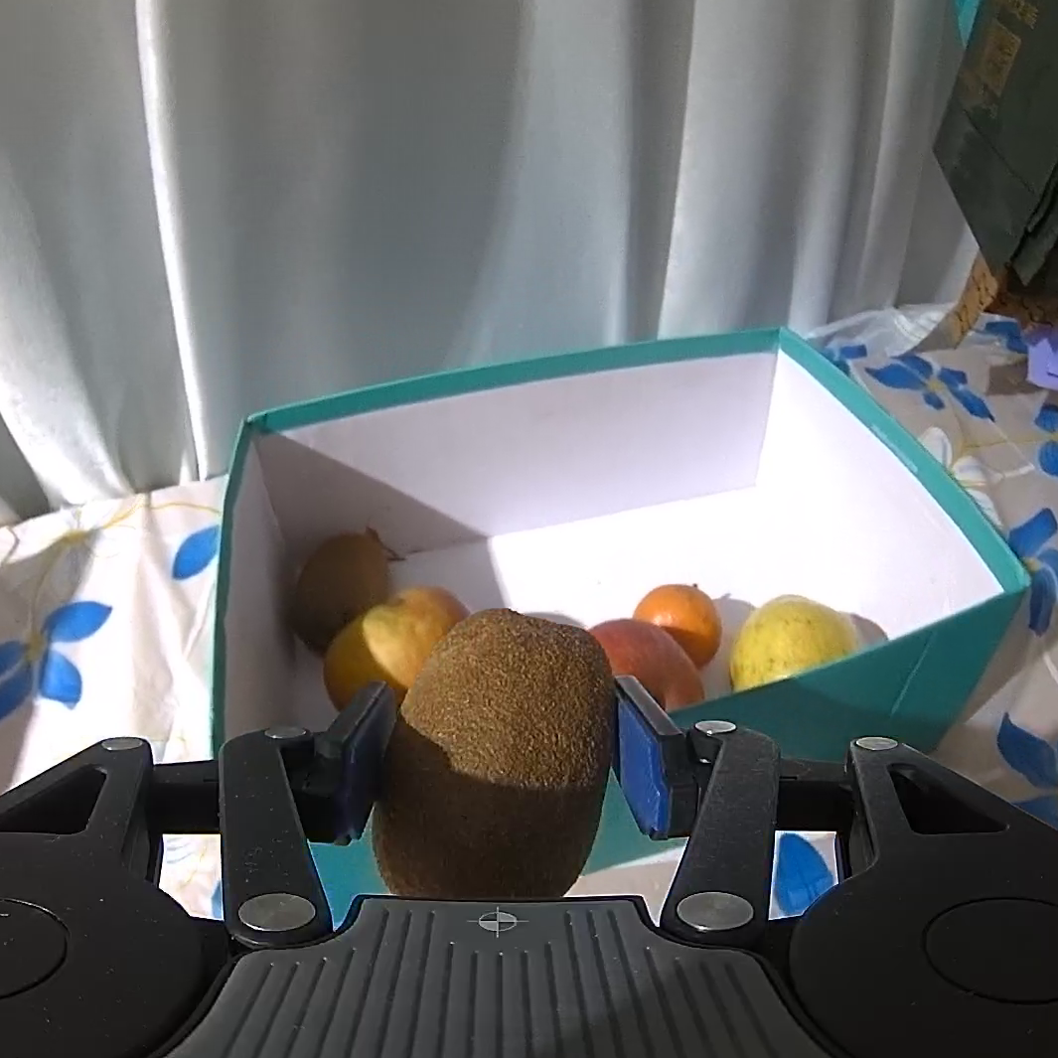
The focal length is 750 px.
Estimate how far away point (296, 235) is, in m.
0.406
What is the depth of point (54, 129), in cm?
31.3
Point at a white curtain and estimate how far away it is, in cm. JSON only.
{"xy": [295, 158], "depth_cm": 37.5}
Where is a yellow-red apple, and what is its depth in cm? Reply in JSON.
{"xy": [392, 652], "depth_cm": 28.1}
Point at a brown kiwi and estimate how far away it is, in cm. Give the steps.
Pixel: (498, 745)
Edge pixels: (390, 739), (606, 783)
Apparent size = sqrt((606 - 390)^2 + (783 - 739)^2) = 220 px
True size ≈ 3.7 cm
Depth = focal length * true size / apparent size = 750 * 3.7 / 220 = 12.6 cm
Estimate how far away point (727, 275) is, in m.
0.513
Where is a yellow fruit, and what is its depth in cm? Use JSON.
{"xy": [792, 640], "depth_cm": 27.4}
